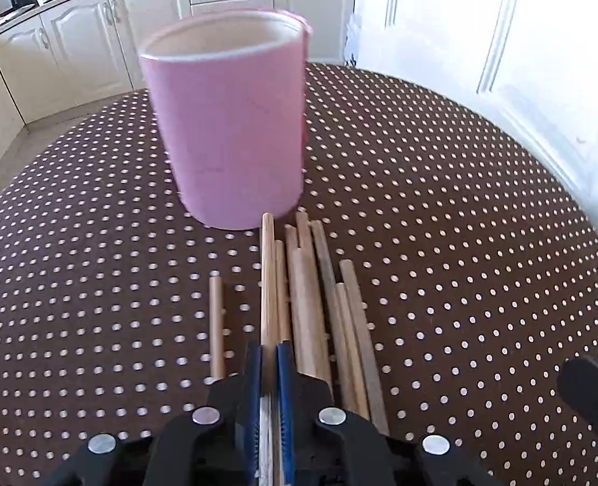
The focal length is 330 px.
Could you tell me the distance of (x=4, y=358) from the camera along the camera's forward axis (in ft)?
0.396

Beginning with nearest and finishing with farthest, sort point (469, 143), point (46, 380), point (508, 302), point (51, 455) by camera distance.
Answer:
point (51, 455), point (46, 380), point (508, 302), point (469, 143)

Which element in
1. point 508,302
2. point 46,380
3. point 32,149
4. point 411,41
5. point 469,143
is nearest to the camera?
point 46,380

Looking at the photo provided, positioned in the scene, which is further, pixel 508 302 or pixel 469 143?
pixel 469 143

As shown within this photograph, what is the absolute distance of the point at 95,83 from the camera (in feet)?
4.678

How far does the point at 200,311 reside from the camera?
0.148m

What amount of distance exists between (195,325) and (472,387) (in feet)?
0.430

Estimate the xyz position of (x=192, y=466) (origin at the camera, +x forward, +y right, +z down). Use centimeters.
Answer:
(5.5, -2.1, 4.6)

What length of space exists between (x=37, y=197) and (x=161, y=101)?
0.515 ft

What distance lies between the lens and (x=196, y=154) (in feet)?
0.468

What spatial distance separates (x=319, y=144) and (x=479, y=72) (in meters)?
0.350

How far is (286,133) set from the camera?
14.8 centimetres

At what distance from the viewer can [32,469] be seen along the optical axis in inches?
3.53

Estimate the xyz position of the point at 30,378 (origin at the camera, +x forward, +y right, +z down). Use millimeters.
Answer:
(117, -134, 66)

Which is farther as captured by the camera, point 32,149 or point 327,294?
point 32,149

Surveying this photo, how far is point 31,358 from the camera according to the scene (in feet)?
0.407

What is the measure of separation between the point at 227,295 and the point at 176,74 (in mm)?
100

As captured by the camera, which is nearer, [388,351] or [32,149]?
[388,351]

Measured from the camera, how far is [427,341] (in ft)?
0.464

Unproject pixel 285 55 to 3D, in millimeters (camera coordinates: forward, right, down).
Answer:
(117, -4, -74)

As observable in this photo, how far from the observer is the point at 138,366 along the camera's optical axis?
0.130 m

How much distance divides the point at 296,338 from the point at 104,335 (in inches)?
3.64

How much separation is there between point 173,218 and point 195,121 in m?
0.071
